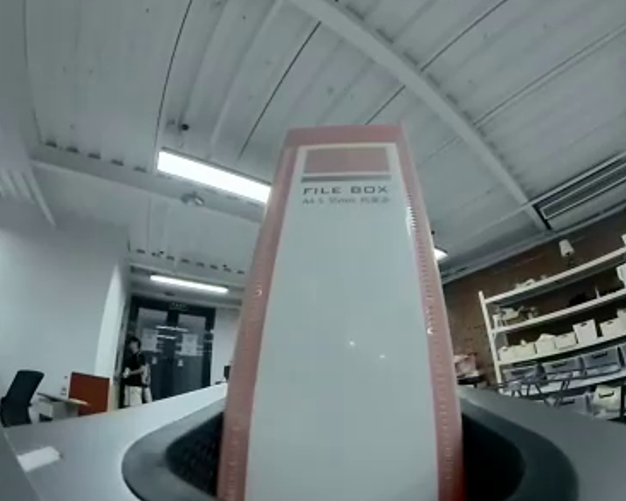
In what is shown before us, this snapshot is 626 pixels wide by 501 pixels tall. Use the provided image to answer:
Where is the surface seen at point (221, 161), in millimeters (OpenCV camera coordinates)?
(-829, -793, 2234)

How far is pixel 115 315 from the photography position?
3386 mm

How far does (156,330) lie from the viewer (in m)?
4.71

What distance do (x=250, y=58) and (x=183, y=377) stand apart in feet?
17.52

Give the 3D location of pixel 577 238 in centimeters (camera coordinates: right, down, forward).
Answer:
(340.2, -17.0, 237.8)

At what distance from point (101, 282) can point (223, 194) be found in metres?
1.96

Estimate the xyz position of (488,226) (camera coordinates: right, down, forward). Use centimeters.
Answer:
(230.1, -32.5, 295.9)

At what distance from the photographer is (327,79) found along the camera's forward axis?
5.193 feet

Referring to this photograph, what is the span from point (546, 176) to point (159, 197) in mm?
4122

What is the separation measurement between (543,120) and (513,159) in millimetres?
505

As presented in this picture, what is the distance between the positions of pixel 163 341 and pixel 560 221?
6.85 m

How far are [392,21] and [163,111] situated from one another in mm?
1718

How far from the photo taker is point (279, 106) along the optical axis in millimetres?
1779

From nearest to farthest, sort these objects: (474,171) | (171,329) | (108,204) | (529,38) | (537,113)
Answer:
(529,38), (537,113), (474,171), (108,204), (171,329)

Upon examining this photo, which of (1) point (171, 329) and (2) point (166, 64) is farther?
(1) point (171, 329)

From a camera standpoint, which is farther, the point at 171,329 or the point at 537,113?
the point at 171,329

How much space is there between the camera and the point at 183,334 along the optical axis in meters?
4.95

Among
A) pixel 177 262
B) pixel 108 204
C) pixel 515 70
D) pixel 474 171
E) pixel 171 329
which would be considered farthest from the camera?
pixel 171 329

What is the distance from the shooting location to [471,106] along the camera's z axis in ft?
5.43

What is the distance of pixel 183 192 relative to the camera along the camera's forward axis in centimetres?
245.3

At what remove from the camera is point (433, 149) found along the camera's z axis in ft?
6.79

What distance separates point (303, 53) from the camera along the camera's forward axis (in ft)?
4.68

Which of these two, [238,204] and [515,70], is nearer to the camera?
[515,70]
